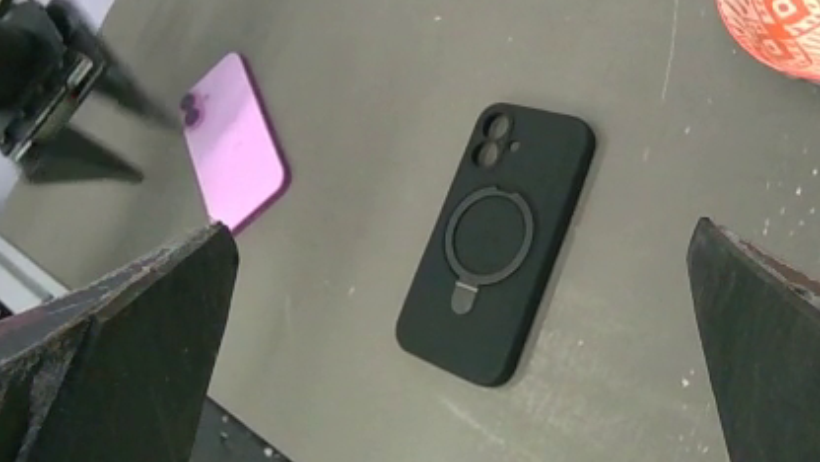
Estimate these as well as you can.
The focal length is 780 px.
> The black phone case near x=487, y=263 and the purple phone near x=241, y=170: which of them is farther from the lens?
The farther one is the purple phone.
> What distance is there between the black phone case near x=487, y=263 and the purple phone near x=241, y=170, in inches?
Close to 9 inches.
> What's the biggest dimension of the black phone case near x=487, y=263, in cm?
Somewhere around 15 centimeters.
